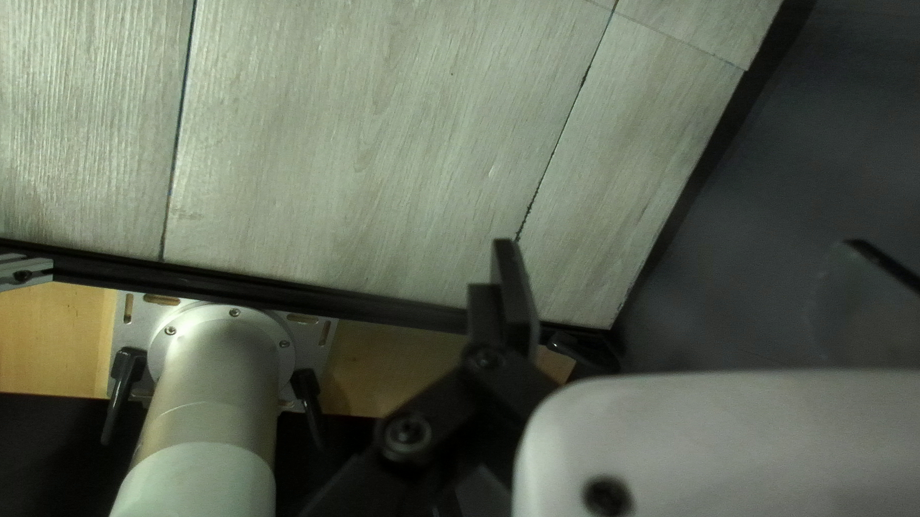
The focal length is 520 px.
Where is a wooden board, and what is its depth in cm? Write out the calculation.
Position in the image: (659, 86)
Endpoints: (555, 320), (678, 41)
Apparent size = √((678 - 555)² + (320 - 41)²) = 305 px
Actual size ≈ 29.4 cm
Depth = focal length · actual size / apparent size = 520 · 29.4 / 305 = 50.1 cm
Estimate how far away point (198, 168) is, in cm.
39.8
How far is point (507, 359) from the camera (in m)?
0.107
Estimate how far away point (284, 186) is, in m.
0.422
